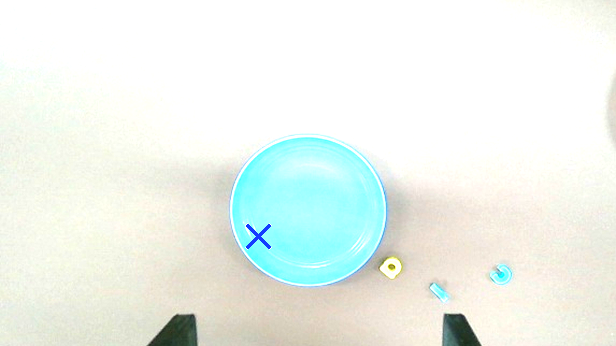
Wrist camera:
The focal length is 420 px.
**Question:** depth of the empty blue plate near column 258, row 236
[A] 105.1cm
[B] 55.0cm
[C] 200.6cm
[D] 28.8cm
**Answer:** [B]

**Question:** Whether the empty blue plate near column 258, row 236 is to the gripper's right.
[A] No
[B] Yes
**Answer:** [A]

